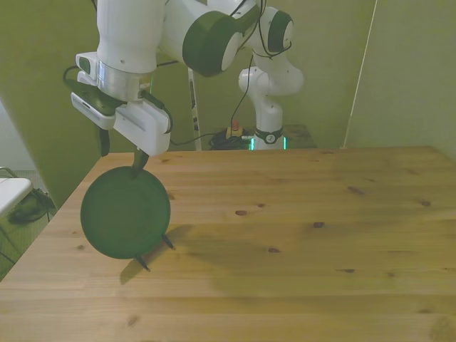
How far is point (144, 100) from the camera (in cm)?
44.3
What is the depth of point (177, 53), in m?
0.438
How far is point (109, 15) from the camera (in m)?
0.355
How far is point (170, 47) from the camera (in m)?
0.436
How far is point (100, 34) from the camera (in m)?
0.382
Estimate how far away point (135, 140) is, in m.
0.475
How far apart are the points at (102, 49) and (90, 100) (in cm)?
13.8
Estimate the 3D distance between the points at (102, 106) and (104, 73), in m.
0.096
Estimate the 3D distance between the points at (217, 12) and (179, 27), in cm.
6.1
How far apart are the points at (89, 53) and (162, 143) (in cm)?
18.7
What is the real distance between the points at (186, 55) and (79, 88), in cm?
21.7
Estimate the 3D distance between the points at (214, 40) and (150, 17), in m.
0.091
